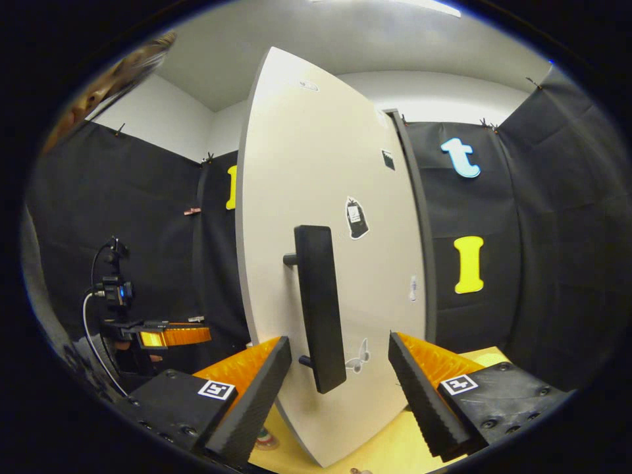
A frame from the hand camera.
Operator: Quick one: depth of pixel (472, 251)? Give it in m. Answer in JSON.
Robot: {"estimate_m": 0.787}
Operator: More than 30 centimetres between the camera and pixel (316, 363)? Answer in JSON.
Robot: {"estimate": false}
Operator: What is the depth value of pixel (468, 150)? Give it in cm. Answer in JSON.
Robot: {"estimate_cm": 83.7}
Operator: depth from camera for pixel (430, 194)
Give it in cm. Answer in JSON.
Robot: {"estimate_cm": 87.6}
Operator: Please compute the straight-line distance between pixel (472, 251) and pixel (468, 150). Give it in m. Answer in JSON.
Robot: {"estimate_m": 0.630}
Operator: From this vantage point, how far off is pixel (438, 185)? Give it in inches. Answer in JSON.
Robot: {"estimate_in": 34.2}
